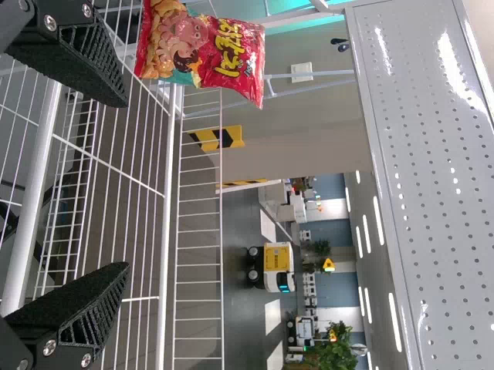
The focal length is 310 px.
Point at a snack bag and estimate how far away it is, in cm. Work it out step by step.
Pixel: (203, 50)
Edges: (140, 34), (263, 65)
Span in the image = √((263 - 140)² + (65 - 34)²) = 127 px
Physical span ≈ 21.4 cm
Distance = focal length × physical span / span in the image = 310 × 21.4 / 127 = 52.2 cm
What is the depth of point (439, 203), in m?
0.429
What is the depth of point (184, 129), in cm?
182.1
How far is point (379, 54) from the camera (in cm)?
51.8
